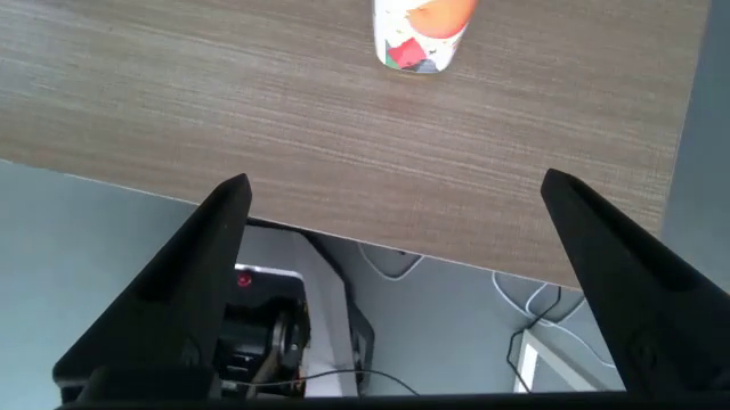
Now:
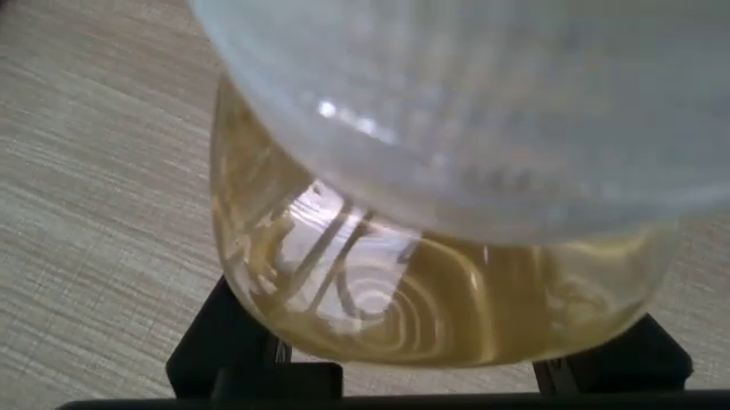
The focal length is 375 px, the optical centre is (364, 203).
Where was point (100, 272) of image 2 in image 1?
[200, 73]
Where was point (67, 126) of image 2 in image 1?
out of view
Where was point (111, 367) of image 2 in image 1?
[222, 120]
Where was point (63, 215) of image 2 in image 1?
[167, 45]
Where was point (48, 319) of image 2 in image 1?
[180, 102]
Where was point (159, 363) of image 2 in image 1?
[247, 115]
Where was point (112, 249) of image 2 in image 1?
[202, 60]
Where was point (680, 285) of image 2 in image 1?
[542, 26]
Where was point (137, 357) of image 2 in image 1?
[235, 113]
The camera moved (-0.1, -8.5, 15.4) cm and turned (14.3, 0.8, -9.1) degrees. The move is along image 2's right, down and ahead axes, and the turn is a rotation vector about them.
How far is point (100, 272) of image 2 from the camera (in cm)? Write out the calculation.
Same point in image 1: (200, 73)
Lens distortion: small
Corrected for the turn = (200, 73) rotated by (-14.3, -0.8, 9.1) degrees = (218, 148)
Disparity in y = 148 - 272 = -124 px
Pixels from centre = 148 - 203 = -55 px
Depth = (focal length * move down - pixels from centre * move ahead) / disparity = (375 * (-8.5) - (-55) * 15.4) / (-124) = (-3187.5 - (-847)) / (-124) = -2340.5 / (-124) = 18.9 cm
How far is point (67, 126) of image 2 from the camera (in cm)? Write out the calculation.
Same point in image 1: out of view, so can't triangulate
Depth by eye: about 21.0 cm
